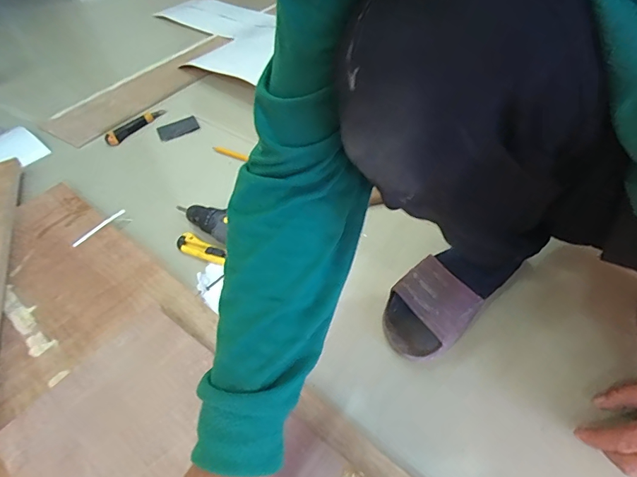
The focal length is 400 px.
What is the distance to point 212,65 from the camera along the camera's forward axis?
1151mm

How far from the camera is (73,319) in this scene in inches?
22.18

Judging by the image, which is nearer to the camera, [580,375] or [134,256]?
[580,375]

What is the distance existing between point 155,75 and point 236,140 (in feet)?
0.92

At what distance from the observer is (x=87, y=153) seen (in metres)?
0.89

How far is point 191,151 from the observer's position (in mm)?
960

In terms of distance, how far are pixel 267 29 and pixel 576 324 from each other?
1215 millimetres

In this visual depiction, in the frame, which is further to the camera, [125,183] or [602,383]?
[125,183]

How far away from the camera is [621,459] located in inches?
13.96

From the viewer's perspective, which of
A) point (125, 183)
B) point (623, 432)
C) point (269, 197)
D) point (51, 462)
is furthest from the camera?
point (125, 183)

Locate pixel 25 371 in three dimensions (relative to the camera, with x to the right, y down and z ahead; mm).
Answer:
(-377, 171, 509)

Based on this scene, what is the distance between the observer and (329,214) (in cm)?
32.8

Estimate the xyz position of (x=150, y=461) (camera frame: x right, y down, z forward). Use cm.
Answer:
(-17.3, 23.0, 40.7)

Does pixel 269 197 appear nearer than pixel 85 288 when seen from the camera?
Yes

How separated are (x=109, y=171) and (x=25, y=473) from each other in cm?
62.6

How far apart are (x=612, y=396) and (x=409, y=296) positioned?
222 millimetres

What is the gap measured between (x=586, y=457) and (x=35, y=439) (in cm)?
58.0

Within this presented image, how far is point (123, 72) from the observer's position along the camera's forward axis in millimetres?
2501

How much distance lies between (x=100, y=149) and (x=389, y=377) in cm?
80.8

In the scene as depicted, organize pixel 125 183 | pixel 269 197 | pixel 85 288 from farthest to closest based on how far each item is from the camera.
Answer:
1. pixel 125 183
2. pixel 85 288
3. pixel 269 197

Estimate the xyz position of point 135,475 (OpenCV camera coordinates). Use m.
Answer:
(-0.185, 0.240, 0.400)

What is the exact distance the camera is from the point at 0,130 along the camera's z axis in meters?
0.97

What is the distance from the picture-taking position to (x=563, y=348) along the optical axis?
47.3 centimetres
